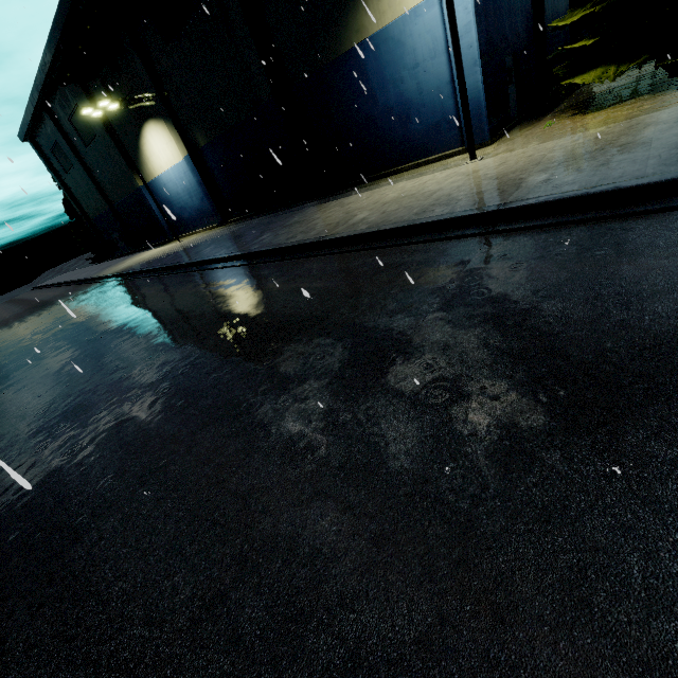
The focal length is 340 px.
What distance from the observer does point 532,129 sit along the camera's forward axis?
41.7 ft

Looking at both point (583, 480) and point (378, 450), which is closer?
point (583, 480)

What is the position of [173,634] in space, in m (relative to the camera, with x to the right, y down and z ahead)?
(-1.03, 1.84, 2.11)

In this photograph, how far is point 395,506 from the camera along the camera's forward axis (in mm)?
2293

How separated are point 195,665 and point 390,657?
44.8 inches

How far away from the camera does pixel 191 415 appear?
167 inches

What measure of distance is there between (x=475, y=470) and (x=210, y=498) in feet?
7.24

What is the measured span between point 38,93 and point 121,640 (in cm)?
4567

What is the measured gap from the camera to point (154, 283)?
14.6 meters

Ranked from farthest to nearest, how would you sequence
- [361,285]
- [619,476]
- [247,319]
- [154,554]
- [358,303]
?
[247,319] > [361,285] > [358,303] > [154,554] > [619,476]

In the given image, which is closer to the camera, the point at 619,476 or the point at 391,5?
the point at 619,476

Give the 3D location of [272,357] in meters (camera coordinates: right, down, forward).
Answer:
(-0.94, 0.26, 4.79)

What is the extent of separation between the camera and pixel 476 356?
129 inches

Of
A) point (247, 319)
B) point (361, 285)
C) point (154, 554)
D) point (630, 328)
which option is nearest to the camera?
point (154, 554)

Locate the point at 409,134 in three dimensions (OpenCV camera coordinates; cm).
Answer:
(314, -914, 1512)

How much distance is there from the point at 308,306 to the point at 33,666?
15.9 feet

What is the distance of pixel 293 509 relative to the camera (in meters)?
2.56

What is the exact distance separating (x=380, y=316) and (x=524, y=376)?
2175mm

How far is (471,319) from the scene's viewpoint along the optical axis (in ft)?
12.6

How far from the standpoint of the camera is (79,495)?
367cm

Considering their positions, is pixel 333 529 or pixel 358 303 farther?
pixel 358 303

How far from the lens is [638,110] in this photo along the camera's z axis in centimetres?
912

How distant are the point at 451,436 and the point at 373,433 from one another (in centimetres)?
65
